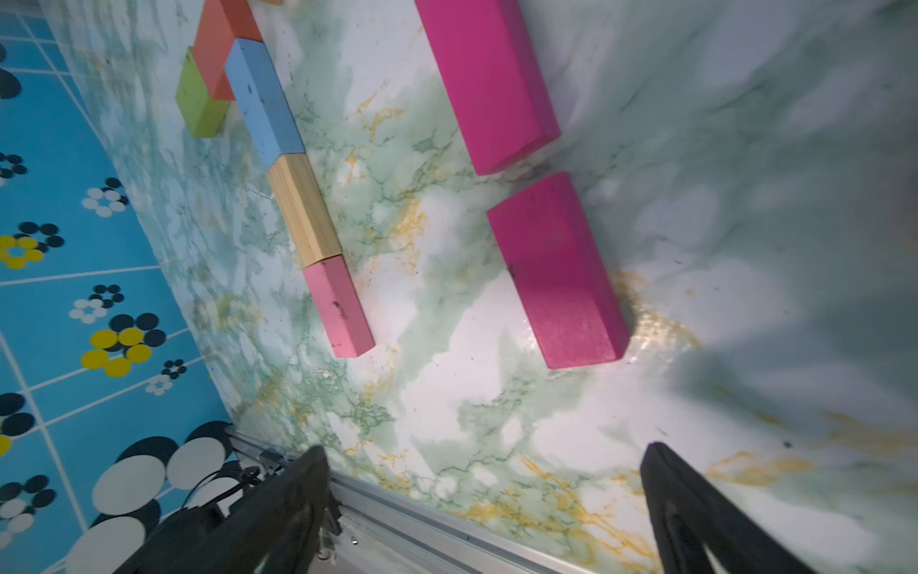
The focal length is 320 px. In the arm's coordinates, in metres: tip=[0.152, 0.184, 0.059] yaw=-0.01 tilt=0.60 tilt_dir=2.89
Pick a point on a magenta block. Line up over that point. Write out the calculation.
Magenta block: pixel (476, 30)
Spot straight below the gripper: (549, 372)
Offset right in the image ≈ -0.025 m
Offset up in the image ≈ 0.116 m
Image right, in the arm's axes = (cos(yaw), sin(yaw)) = (cos(-0.01), sin(-0.01)) = (1.000, -0.010)
Image up, in the arm's axes = (-sin(yaw), cos(yaw)) = (0.010, 1.000)
Move = offset right × image right + offset up × image up = -0.025 × (1.000, -0.010) + 0.116 × (0.010, 1.000) = (-0.024, 0.116) m
Target = tip + move = (0.152, 0.184) + (-0.024, 0.116) = (0.128, 0.300) m
Distance to move = √((-0.024)² + 0.116²) = 0.118 m
Already lined up (within 0.02 m)? 0.118 ≥ 0.02, so no
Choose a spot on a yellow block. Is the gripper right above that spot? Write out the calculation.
Yellow block: pixel (291, 178)
Spot straight below the gripper: (549, 372)
Offset right in the image ≈ -0.158 m
Offset up in the image ≈ 0.071 m
Image right, in the arm's axes = (cos(yaw), sin(yaw)) = (cos(-0.01), sin(-0.01)) = (1.000, -0.010)
Image up, in the arm's axes = (-sin(yaw), cos(yaw)) = (0.010, 1.000)
Move = offset right × image right + offset up × image up = -0.158 × (1.000, -0.010) + 0.071 × (0.010, 1.000) = (-0.157, 0.073) m
Target = tip + move = (0.152, 0.184) + (-0.157, 0.073) = (-0.005, 0.257) m
Distance to move = √((-0.157)² + 0.073²) = 0.173 m
Lined up (within 0.02 m)? 0.173 ≥ 0.02, so no
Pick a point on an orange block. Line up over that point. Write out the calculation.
Orange block: pixel (227, 20)
Spot straight below the gripper: (549, 372)
Offset right in the image ≈ -0.190 m
Offset up in the image ≈ 0.148 m
Image right, in the arm's axes = (cos(yaw), sin(yaw)) = (cos(-0.01), sin(-0.01)) = (1.000, -0.010)
Image up, in the arm's axes = (-sin(yaw), cos(yaw)) = (0.010, 1.000)
Move = offset right × image right + offset up × image up = -0.190 × (1.000, -0.010) + 0.148 × (0.010, 1.000) = (-0.189, 0.150) m
Target = tip + move = (0.152, 0.184) + (-0.189, 0.150) = (-0.037, 0.334) m
Distance to move = √((-0.189)² + 0.150²) = 0.241 m
Already lined up (within 0.02 m)? 0.241 ≥ 0.02, so no
